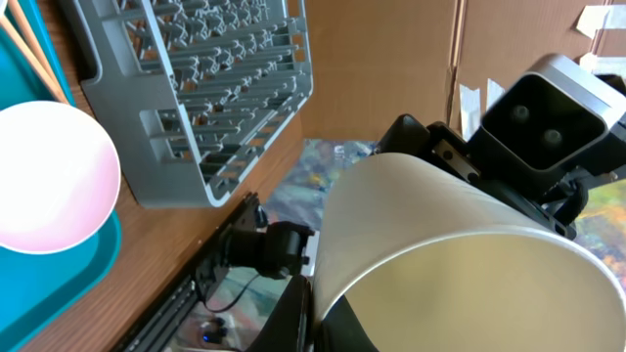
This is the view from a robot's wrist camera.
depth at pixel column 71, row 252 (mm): 310
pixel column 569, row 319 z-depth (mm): 85
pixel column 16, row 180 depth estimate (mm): 258
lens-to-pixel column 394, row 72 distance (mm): 871
